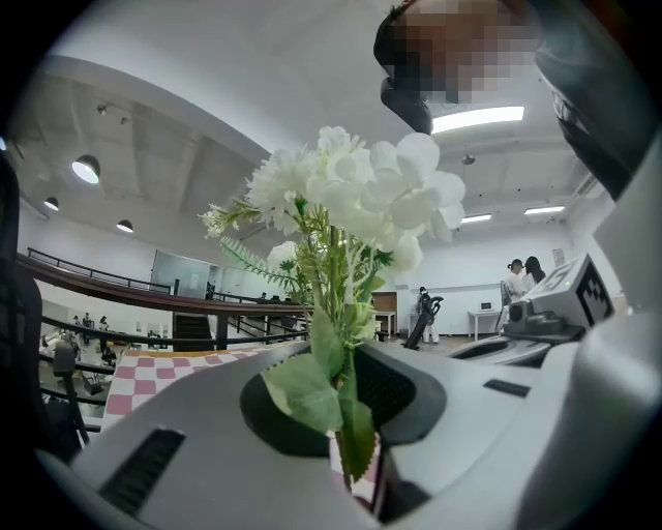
Could you check which is nearer to the camera, the spot at (402, 328) or the spot at (253, 311)?
Options: the spot at (253, 311) | the spot at (402, 328)
Answer:
the spot at (253, 311)
Work out how far the spot at (231, 147) is from the camera's viewpoint.
Options: 95cm | 165cm
Answer:
95cm
What distance is the spot at (471, 286) from the camera at?
Options: 360cm | 527cm
Answer:
360cm
I'm checking: the spot at (266, 123) further than 68cm from the camera?
Options: No | Yes
Answer:
Yes
